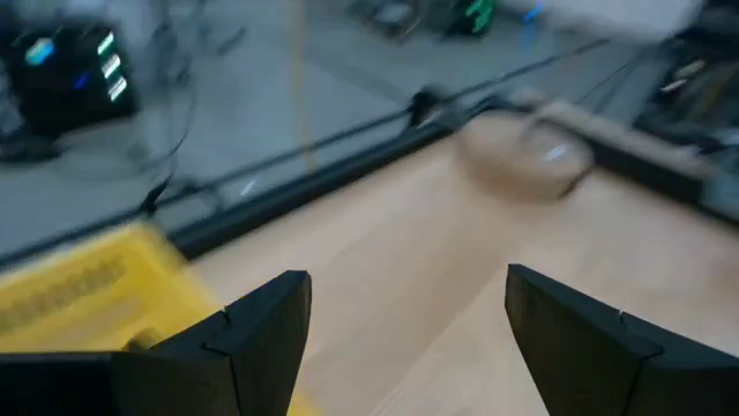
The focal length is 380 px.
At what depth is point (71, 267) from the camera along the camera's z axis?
185 millimetres

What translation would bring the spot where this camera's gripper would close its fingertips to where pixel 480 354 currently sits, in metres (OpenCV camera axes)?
(0.060, 0.073, 0.133)

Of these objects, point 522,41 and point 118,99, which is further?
point 522,41

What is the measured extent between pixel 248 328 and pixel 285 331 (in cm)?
1.7

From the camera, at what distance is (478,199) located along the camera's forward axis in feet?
1.25

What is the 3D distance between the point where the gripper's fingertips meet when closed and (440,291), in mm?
178

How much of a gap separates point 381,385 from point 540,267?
17.5 cm

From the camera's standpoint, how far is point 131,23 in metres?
2.52

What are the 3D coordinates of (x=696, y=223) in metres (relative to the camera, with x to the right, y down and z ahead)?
(0.351, 0.012, 0.401)

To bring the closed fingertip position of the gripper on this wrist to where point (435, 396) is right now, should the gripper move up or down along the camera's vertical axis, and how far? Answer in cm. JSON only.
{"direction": "down", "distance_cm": 8.8}

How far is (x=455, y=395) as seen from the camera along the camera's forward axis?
0.718 feet

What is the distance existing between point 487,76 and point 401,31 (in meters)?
1.06

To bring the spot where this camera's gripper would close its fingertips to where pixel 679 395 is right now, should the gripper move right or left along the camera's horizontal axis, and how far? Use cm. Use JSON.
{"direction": "right", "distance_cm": 3.3}

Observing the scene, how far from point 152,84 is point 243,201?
2445 millimetres

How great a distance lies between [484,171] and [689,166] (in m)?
0.29

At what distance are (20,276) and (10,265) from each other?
54.83 inches

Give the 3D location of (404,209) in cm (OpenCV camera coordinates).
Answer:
(3.0, -0.2, 34.9)

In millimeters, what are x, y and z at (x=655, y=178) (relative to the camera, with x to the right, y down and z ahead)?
(335, -40, 439)

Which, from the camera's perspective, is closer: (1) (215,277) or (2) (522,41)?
(1) (215,277)

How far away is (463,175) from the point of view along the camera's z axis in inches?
16.21

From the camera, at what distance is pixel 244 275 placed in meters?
0.27

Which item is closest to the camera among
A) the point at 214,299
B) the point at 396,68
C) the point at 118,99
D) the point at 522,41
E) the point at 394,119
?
the point at 214,299

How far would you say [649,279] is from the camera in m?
0.32

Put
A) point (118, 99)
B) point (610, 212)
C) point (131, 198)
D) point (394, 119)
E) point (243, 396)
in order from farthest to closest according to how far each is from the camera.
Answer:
point (394, 119) → point (118, 99) → point (131, 198) → point (610, 212) → point (243, 396)

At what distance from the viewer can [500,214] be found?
0.36 m

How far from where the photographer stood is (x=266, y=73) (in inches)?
104.50

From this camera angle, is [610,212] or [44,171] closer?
[610,212]
